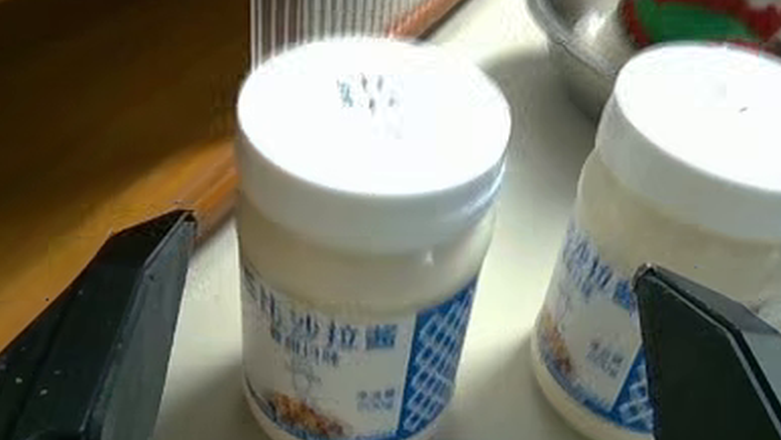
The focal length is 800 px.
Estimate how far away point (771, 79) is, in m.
0.185
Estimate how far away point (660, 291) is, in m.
0.106
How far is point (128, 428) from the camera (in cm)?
7.9
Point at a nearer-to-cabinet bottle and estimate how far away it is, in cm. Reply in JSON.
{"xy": [368, 249], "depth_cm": 15.3}
